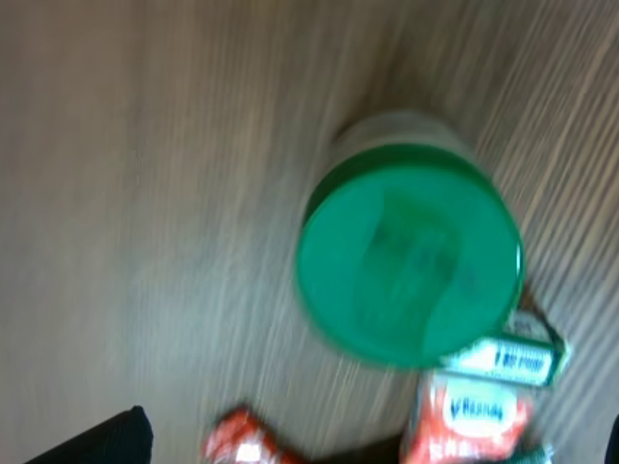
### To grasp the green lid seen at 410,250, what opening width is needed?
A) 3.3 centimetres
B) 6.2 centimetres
B) 6.2 centimetres

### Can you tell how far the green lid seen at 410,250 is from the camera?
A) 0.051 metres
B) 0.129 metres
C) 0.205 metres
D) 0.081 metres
B) 0.129 metres

